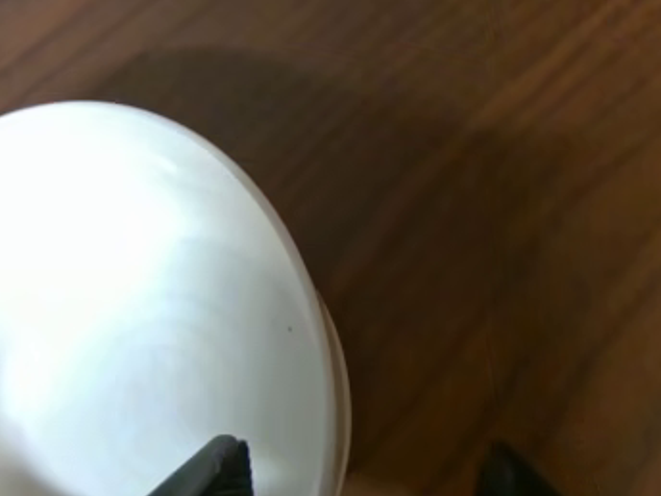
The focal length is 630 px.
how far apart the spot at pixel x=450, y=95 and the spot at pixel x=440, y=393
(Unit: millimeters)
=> Around 68 mm.
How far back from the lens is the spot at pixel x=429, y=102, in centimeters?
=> Roughly 14.7 cm.
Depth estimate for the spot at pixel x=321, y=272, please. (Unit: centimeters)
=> Looks like 14.7 cm.
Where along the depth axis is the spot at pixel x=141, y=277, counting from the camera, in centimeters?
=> Depth: 14.2 cm.
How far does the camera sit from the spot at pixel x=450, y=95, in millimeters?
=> The camera is 146 mm from the spot at pixel x=450, y=95.
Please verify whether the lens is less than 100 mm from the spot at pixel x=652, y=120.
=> No
